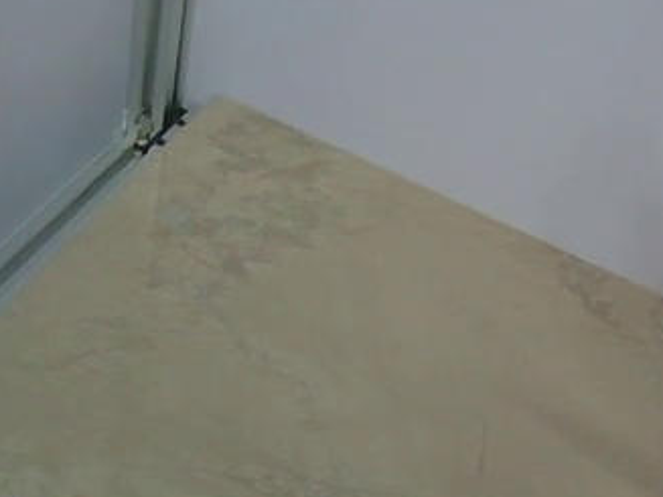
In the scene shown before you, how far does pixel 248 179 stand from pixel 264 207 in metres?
0.029

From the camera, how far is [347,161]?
1.987 feet

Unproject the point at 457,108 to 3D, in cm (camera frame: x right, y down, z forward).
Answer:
(8.9, -9.7, 56.1)

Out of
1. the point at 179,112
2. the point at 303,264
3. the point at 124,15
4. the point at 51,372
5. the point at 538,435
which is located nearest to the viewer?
the point at 51,372

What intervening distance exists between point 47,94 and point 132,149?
97 mm

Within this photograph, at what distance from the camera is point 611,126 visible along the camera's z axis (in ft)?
1.730

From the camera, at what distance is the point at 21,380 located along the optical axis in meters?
0.408

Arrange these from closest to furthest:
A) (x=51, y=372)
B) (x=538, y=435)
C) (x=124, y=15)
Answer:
1. (x=51, y=372)
2. (x=538, y=435)
3. (x=124, y=15)

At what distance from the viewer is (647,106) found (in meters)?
0.510

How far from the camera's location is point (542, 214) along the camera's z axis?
58.5 cm

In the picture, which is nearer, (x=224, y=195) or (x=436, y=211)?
(x=224, y=195)

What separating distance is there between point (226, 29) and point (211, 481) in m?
0.336

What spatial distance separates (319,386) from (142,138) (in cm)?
25.6

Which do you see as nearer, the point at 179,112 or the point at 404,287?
the point at 404,287

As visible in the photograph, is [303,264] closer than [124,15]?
Yes

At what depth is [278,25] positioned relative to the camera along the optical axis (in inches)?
22.63

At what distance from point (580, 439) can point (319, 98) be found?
1.005 feet

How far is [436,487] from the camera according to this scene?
1.360ft

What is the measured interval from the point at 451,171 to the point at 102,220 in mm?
246

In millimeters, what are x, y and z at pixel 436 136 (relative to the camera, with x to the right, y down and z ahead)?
(77, -80, 580)

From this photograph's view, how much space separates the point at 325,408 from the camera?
43.6 cm

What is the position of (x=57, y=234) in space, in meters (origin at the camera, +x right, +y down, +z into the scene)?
(-0.162, -0.007, 0.503)

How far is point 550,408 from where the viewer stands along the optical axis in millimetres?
474
